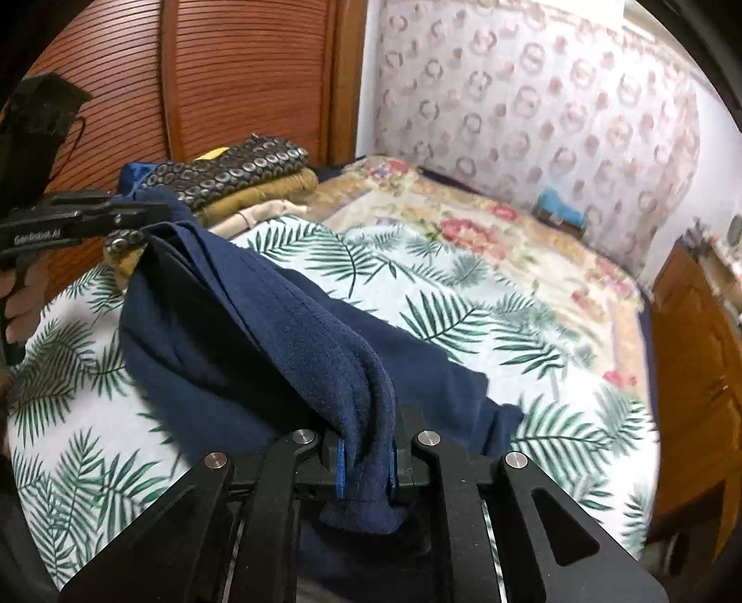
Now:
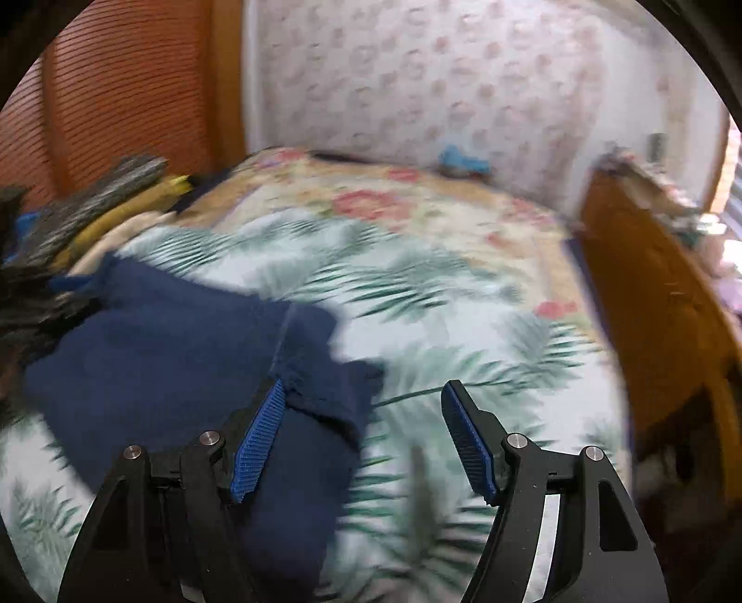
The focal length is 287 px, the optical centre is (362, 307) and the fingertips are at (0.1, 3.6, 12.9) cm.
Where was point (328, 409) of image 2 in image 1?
[482, 443]
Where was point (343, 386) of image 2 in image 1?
[501, 424]
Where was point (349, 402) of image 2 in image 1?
[502, 439]
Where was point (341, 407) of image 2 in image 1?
[497, 443]
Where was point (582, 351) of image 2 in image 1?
[646, 428]
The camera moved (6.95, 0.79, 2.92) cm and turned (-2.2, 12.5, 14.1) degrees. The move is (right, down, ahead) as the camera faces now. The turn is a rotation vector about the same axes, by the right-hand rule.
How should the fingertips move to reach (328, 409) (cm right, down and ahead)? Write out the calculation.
Match in image 1: (482, 443)
Lens distortion: too large to triangulate
Depth: about 13.4 cm
Right of the camera: about -1.7 cm
Down from the camera: about 5.0 cm
Offset = (right, down, depth) - fingertips = (-1.7, 5.0, 13.4) - (0.1, 3.6, 12.9) = (-1.8, 1.4, 0.5) cm
Between the fingers? maybe
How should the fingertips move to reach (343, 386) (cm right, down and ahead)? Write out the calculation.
Match in image 1: (501, 424)
Lens distortion: too large to triangulate
Depth: about 14.8 cm
Right of the camera = (x - centre x) * depth / focal length = (343 - 362) * 14.8 / 287 = -1.0 cm
Down from the camera = (y - centre y) * depth / focal length = (386 - 307) * 14.8 / 287 = 4.1 cm
Offset = (right, down, depth) - fingertips = (-1.0, 4.1, 14.8) - (0.1, 3.6, 12.9) = (-1.1, 0.5, 1.9) cm
Between the fingers? no
